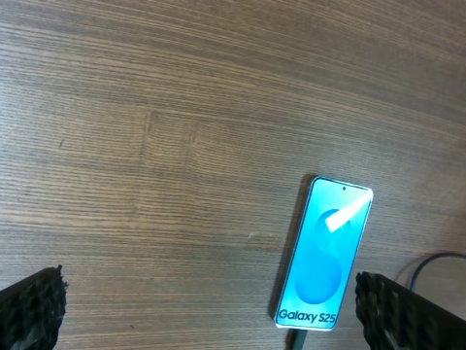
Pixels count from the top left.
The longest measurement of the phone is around 14.6 centimetres.
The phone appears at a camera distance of 29.5 centimetres.
